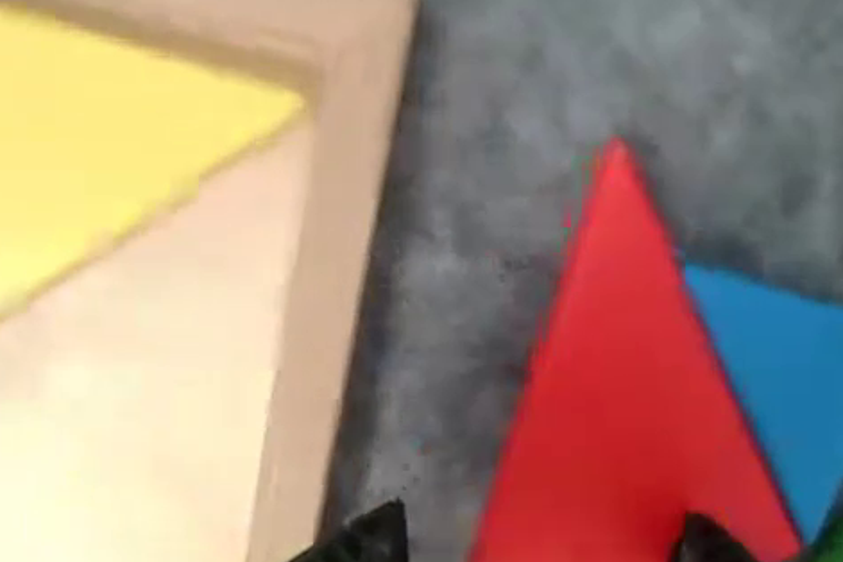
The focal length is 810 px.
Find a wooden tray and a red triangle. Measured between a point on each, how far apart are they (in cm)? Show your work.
Wooden tray: pixel (111, 460), depth ≈ 12.2 cm
Red triangle: pixel (629, 439), depth ≈ 11.2 cm
Offset across the image ≈ 7.5 cm
Depth offset = 12.2 − 11.2 = 1.0 cm
Total distance = √(offset across the image² + depth offset²) = √(7.5² + 1.0²) = 7.6 cm
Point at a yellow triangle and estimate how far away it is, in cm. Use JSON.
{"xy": [40, 135], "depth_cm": 10.2}
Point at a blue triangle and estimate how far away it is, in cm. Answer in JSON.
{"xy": [811, 367], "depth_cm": 11.2}
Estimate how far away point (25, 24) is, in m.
0.097
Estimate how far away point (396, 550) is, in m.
0.112
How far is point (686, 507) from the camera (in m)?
0.116
